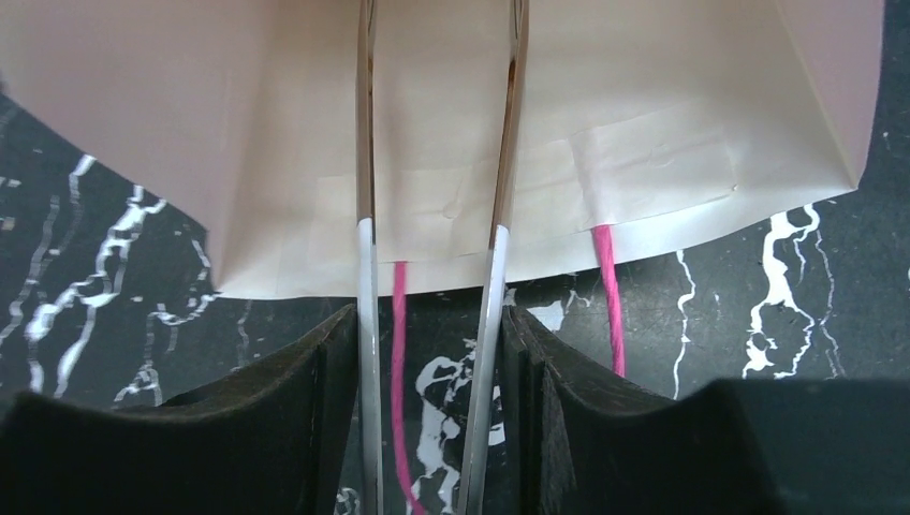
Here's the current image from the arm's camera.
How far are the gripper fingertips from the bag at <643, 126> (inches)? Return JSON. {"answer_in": 3.6}
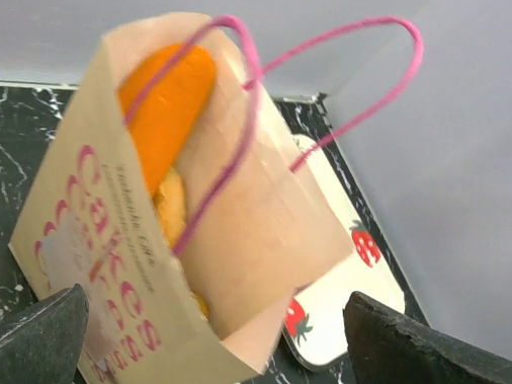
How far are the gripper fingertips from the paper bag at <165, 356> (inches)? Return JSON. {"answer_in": 4.5}
